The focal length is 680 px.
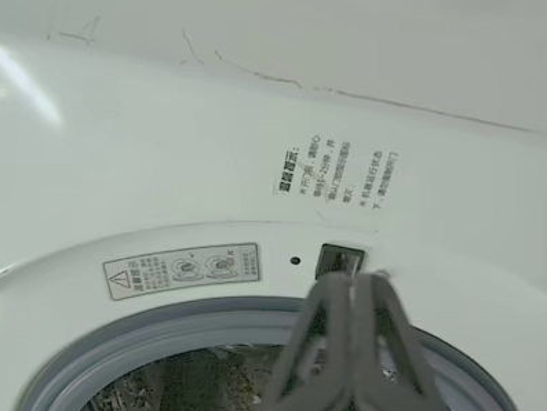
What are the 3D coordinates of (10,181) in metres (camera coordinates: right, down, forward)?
(-0.112, -0.010, 0.306)

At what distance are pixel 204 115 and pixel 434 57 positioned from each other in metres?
0.118

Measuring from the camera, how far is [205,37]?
29.2 cm

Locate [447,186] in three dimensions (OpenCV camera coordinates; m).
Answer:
(0.075, -0.008, 0.289)

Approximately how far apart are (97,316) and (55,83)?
145 mm

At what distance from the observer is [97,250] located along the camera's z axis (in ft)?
1.134

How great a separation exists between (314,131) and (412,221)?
6.1 centimetres

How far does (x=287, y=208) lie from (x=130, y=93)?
0.080 m

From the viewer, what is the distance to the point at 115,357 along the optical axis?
1.270 feet

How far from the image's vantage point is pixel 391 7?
0.377 meters

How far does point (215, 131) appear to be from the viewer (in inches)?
11.17

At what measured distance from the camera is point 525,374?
0.381 m

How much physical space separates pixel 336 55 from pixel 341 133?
42 mm

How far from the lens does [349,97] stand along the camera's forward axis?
0.274 metres

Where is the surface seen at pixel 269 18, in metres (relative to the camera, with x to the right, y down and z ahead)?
(-0.001, -0.087, 0.325)

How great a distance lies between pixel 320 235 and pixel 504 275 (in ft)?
0.298

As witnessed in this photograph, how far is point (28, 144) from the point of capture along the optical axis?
0.966 ft

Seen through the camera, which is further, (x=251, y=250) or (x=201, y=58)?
(x=251, y=250)

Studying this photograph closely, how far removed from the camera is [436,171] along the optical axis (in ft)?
0.938
